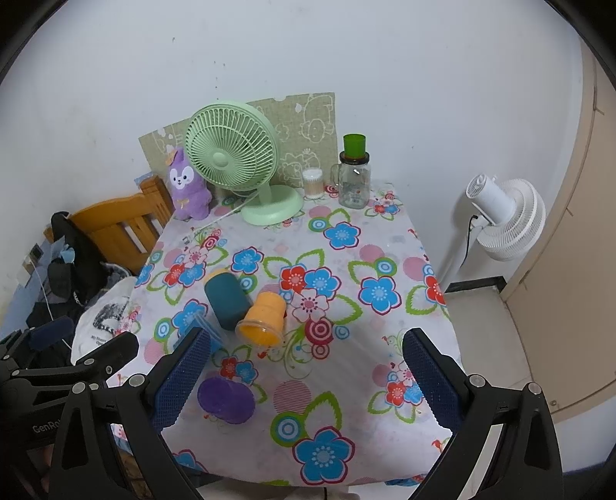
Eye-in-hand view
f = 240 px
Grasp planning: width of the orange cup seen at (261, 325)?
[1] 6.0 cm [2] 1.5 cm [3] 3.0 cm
1
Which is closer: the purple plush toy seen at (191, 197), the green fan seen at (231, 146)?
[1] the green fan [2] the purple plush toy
1
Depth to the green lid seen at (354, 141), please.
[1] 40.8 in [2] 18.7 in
2
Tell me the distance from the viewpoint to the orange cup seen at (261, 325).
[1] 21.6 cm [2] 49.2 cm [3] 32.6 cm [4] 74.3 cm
3
